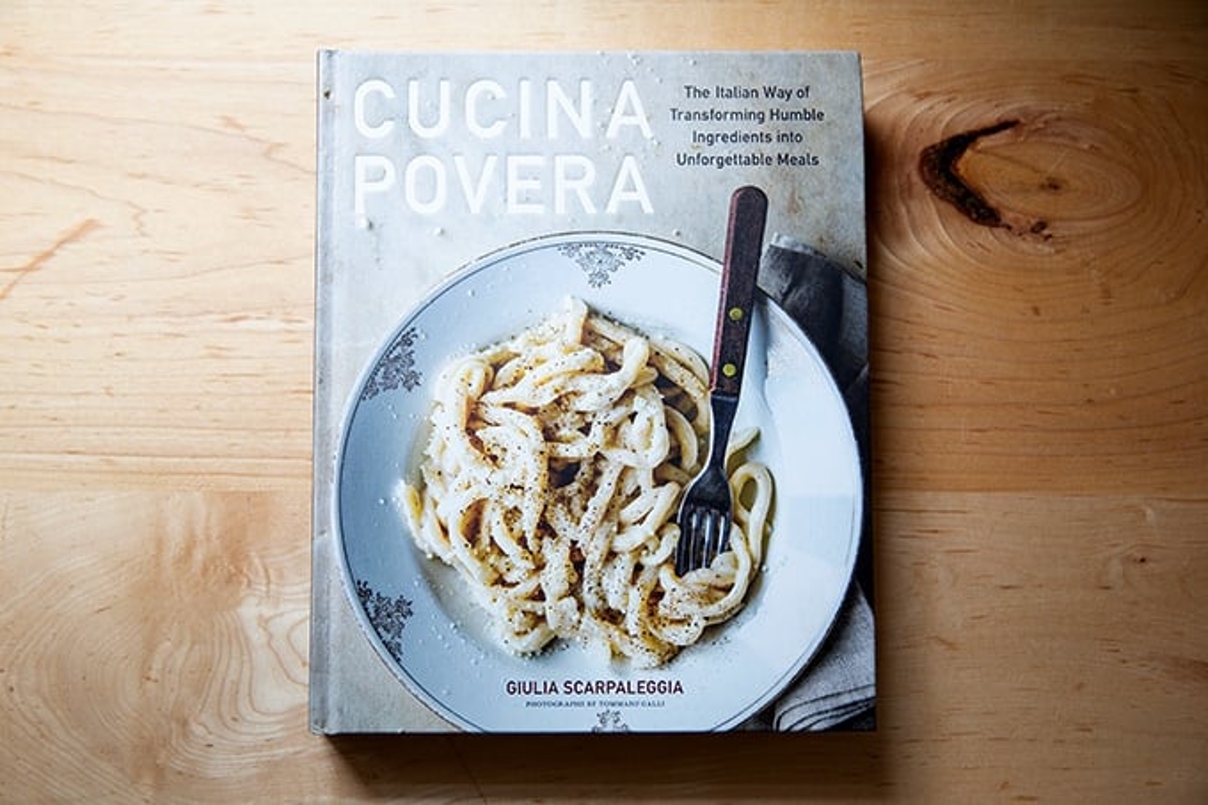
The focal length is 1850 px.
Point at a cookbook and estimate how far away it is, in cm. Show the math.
Position in the image: (592, 393)
Edge pixels: (587, 57), (592, 729)
Span in pixels = √((592 − 587)² + (729 − 57)²) = 672 px
Physical span ≈ 25.2 cm
Depth = focal length × physical span / span in pixels = 1850 × 25.2 / 672 = 69.4 cm
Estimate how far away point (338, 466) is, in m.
0.690
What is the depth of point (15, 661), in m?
0.699
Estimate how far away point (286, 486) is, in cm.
70.3
